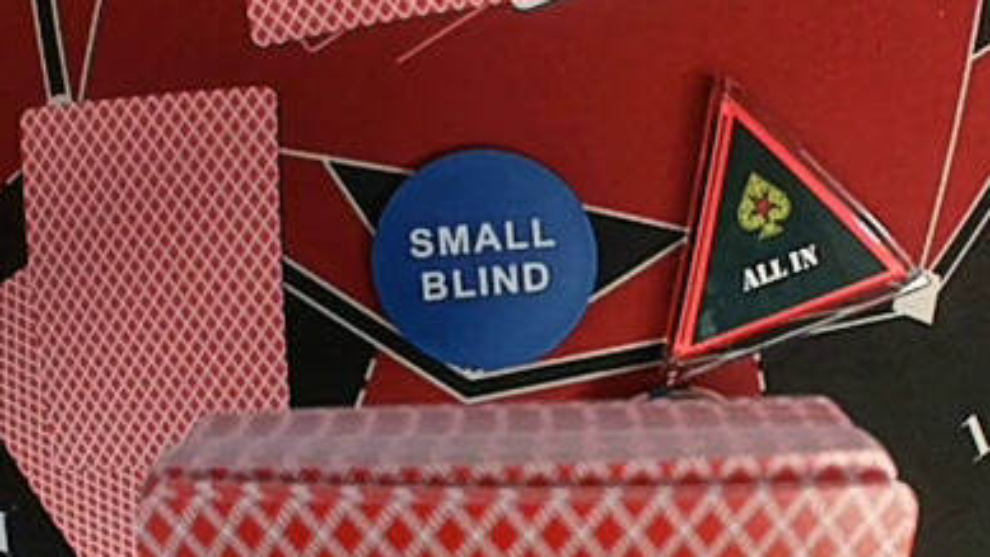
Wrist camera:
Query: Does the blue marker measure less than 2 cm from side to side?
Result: no
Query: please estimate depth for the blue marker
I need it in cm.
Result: about 18.5 cm
